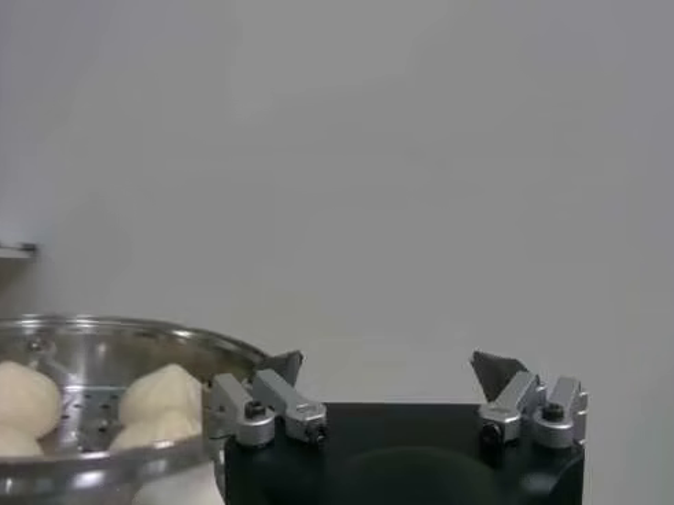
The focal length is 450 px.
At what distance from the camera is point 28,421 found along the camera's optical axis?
14.12 inches

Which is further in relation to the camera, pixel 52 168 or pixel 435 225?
pixel 52 168

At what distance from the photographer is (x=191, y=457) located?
0.807 feet

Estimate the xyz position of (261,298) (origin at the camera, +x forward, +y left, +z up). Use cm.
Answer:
(68.5, 11.2, -6.9)

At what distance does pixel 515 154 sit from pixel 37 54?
1056 millimetres

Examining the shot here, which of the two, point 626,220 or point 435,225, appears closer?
point 626,220

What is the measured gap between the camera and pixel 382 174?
0.595 m

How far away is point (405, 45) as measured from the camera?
1.993 ft

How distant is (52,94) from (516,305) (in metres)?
1.033

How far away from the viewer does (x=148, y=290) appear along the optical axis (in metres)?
0.808

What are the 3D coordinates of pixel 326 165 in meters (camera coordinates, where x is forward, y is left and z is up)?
(0.643, 0.014, 0.124)

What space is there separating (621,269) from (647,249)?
0.103ft

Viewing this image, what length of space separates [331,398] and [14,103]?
3.295ft

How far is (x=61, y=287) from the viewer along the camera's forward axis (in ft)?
3.056

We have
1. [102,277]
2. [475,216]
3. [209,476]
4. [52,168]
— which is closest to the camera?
[209,476]

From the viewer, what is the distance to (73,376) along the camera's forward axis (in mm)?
466

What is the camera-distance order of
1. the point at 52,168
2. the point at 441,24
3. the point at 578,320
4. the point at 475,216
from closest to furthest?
the point at 578,320 < the point at 475,216 < the point at 441,24 < the point at 52,168

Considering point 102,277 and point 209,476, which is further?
point 102,277

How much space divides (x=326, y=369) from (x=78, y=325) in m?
0.298

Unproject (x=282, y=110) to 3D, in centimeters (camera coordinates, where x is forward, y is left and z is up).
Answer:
(69.7, 8.3, 21.8)

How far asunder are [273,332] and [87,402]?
269mm

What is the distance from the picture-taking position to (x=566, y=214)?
47.0 centimetres

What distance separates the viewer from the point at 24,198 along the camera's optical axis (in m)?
1.020
